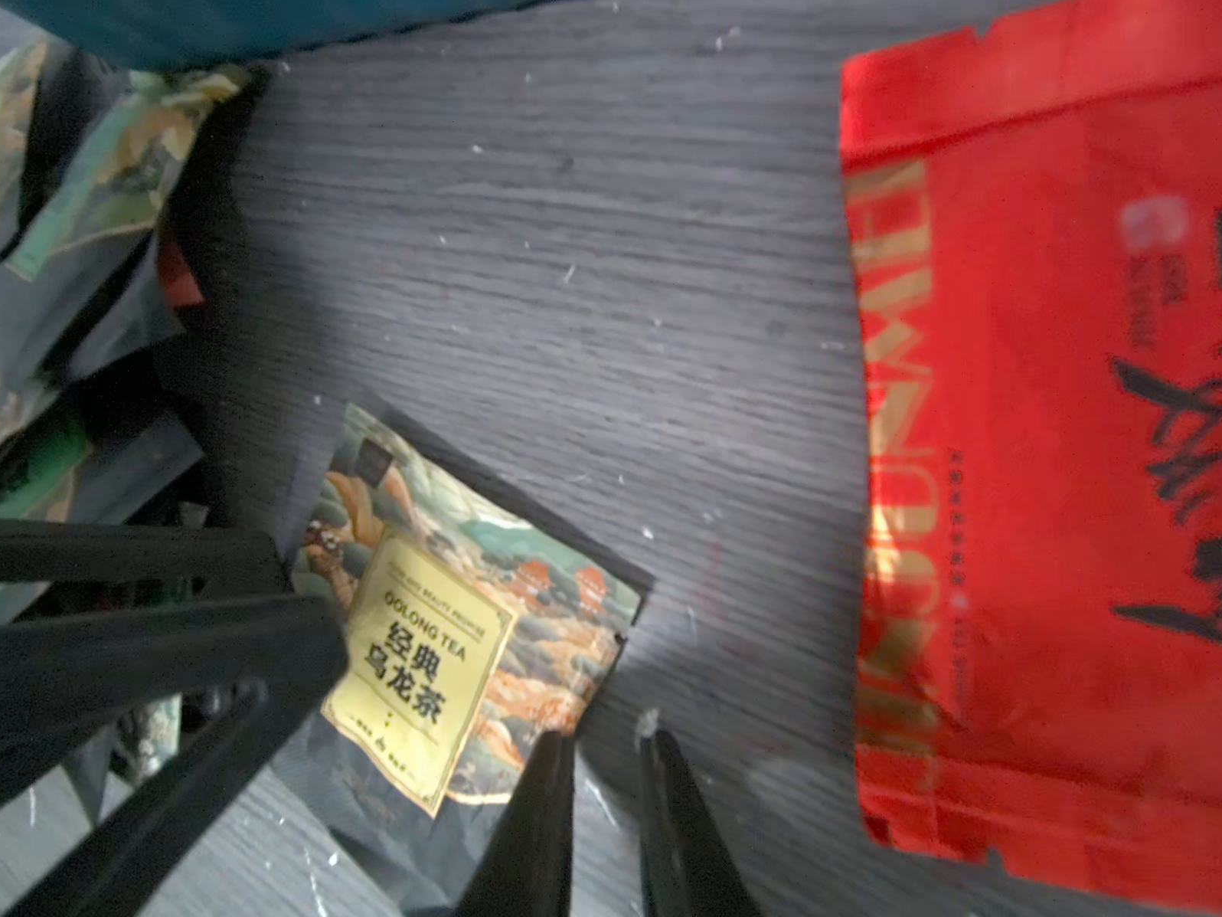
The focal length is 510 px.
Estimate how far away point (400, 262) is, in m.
0.117
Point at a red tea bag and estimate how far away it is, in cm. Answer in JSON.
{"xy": [1102, 437], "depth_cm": 6.2}
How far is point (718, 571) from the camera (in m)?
0.091
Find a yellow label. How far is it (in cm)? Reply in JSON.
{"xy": [425, 634], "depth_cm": 11.2}
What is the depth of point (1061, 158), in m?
0.064
